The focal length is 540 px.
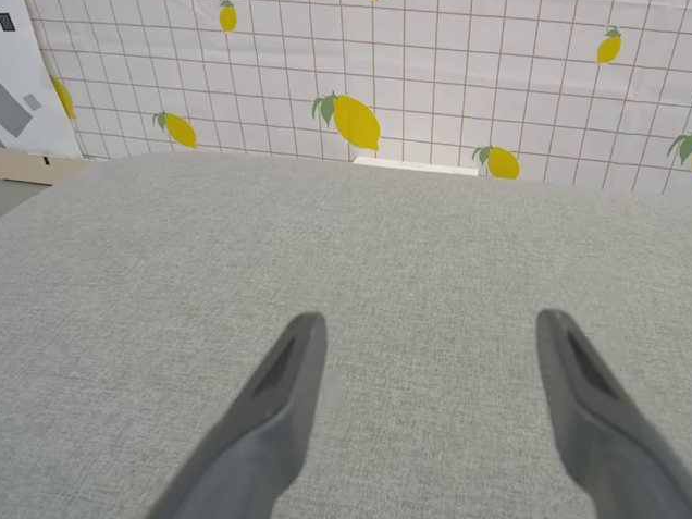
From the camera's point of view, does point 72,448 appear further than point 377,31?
No

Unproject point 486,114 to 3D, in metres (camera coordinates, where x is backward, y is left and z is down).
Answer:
(-0.855, -0.225, -0.234)

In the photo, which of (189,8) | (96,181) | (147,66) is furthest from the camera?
(147,66)

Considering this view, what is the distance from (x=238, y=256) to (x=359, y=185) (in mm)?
117

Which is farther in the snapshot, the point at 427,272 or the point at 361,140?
the point at 361,140

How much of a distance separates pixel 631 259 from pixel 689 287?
0.114 feet

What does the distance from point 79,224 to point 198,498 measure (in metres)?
0.34

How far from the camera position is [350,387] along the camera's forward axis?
0.22 meters

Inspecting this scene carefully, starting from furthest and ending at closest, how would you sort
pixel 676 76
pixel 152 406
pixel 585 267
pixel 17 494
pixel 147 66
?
pixel 147 66, pixel 676 76, pixel 585 267, pixel 152 406, pixel 17 494

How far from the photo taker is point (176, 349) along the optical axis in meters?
0.25

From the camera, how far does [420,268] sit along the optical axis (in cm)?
29.1

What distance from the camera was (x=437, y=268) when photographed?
0.950 feet

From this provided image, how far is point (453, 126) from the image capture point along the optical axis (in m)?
0.88

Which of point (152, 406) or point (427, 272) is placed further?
point (427, 272)

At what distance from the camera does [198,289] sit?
0.29 m

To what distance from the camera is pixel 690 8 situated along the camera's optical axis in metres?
0.69

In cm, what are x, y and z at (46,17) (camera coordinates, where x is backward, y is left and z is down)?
(-98.7, 51.1, -41.4)

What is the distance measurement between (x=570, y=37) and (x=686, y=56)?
0.17 m

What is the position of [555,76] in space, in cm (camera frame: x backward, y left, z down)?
(-79.3, -31.5, -27.8)

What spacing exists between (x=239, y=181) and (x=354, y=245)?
0.440ft

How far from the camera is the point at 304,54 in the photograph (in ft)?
2.93

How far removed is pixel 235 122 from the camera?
99.8 centimetres
